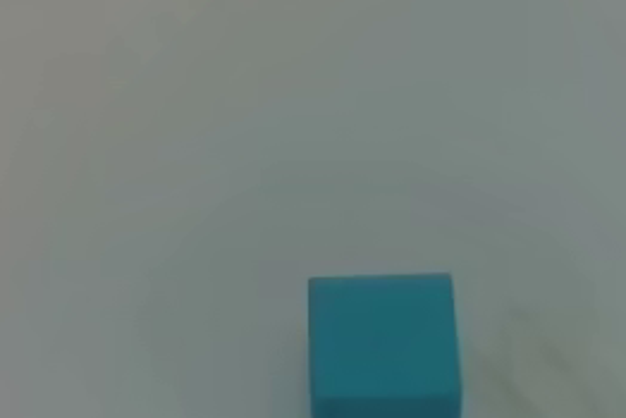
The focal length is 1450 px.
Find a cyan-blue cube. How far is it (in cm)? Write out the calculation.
Location: (388, 385)
Opposite edges: (309, 375), (459, 375)
Apparent size = 459 - 309 = 150 px
True size ≈ 3.8 cm
Depth = focal length * true size / apparent size = 1450 * 3.8 / 150 = 36.7 cm
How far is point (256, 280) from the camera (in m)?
0.43
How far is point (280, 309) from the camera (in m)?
0.43
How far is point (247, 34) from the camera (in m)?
0.49
